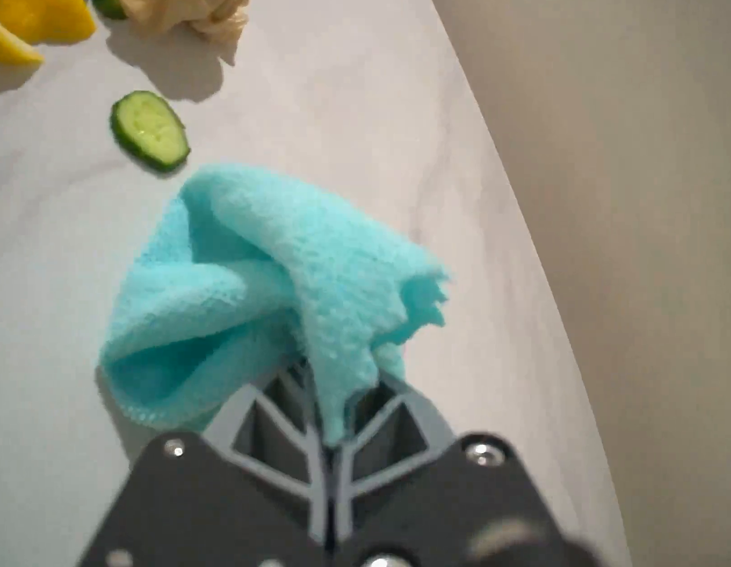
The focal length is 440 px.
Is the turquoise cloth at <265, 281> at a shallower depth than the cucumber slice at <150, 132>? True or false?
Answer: true
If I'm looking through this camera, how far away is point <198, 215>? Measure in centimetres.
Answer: Its depth is about 12.8 centimetres.
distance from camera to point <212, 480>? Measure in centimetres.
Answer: I'd say 6.4 centimetres.
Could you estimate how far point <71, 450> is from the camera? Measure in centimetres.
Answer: Depth: 10.1 centimetres.
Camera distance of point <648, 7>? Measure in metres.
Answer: Its depth is about 0.722 metres.
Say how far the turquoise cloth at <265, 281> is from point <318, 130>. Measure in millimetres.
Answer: Roughly 173 millimetres in a straight line.
